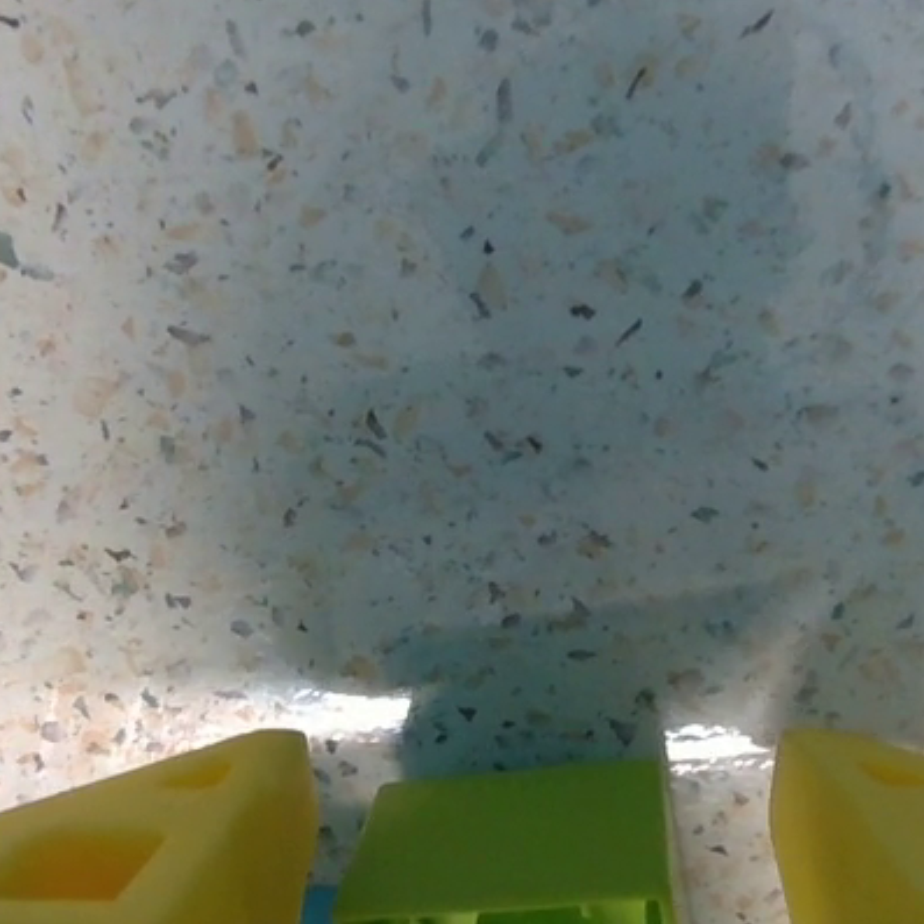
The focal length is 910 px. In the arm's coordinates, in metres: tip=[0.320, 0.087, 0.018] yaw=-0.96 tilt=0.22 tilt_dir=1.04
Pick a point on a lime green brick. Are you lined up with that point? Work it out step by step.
Lime green brick: pixel (510, 869)
Going straight down, the gripper lands at: (540, 773)
Gap right in the image ~ -0.002 m
Gap up in the image ~ -0.005 m
Image right, in the arm's axes = (cos(yaw), sin(yaw)) = (cos(-0.96), sin(-0.96)) = (0.574, -0.819)
Image up, in the arm's axes = (-sin(yaw), cos(yaw)) = (0.819, 0.574)
Move = gap right * image right + gap up * image up = -0.002 * (0.574, -0.819) + (-0.005) * (0.819, 0.574) = (-0.005, -0.001) m
New position = tip + move = (0.320, 0.087) + (-0.005, -0.001) = (0.315, 0.086) m
Length of the move = sqrt((-0.005)**2 + (-0.001)**2) = 0.005 m
Lined up (within 0.02 m)? 0.005 < 0.02, so yes
